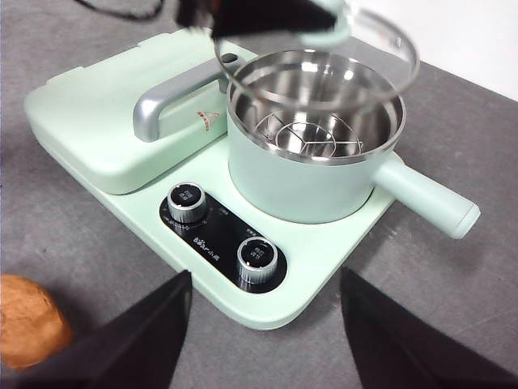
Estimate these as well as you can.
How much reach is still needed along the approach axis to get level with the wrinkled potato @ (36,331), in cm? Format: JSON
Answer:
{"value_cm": 11.2}
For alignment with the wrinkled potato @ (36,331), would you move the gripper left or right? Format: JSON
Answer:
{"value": "left"}
